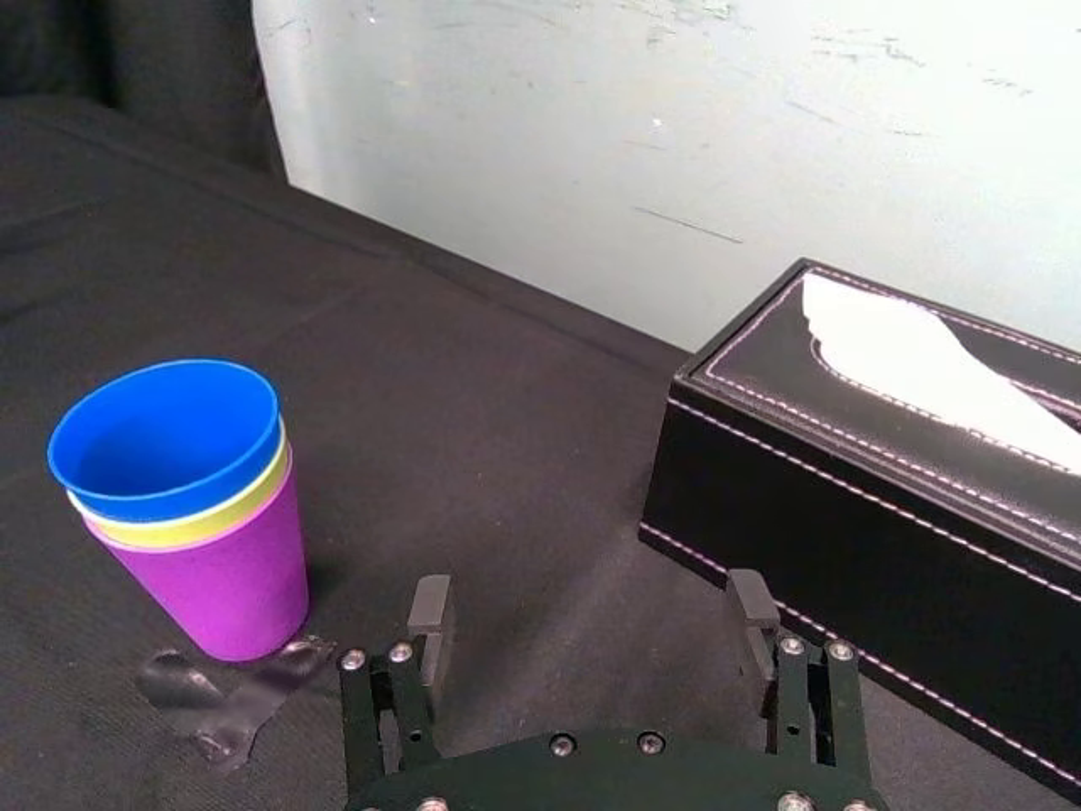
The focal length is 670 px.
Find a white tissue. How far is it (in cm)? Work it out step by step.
Location: (948, 365)
Edge pixels: (925, 417), (958, 339)
Size in pixels = sqrt((958 - 925)**2 + (417 - 339)**2) = 85 px
Real size ~ 3.2 cm
Distance = focal length * real size / size in pixels = 670 * 3.2 / 85 = 25.2 cm
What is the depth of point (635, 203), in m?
0.685
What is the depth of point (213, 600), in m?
0.215
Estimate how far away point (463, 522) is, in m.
0.309
